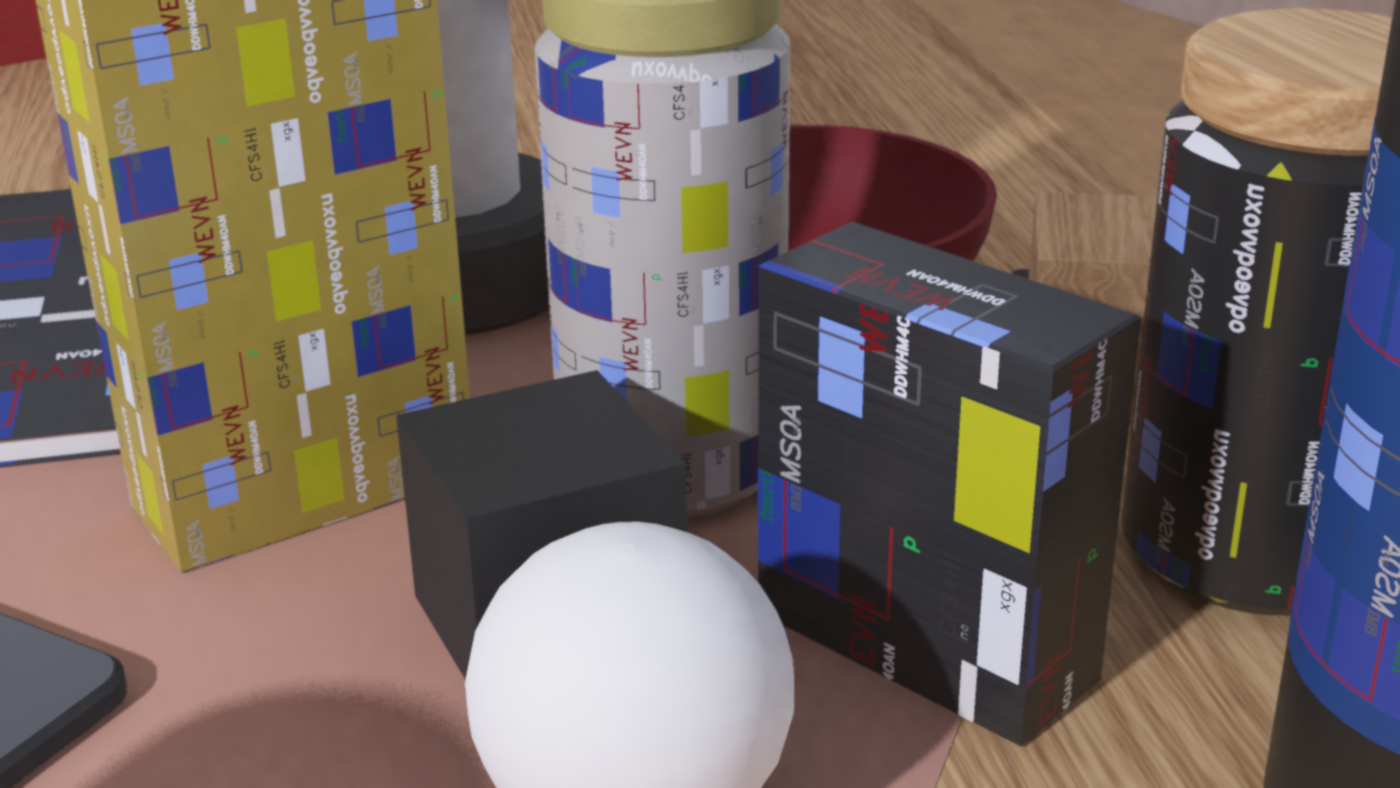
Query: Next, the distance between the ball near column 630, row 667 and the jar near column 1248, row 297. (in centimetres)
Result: 16.9
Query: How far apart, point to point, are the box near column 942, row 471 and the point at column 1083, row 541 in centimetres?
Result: 3.5
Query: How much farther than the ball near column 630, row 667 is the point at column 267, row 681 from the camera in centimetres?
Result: 9.1
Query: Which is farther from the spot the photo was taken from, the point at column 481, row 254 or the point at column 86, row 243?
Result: point at column 481, row 254
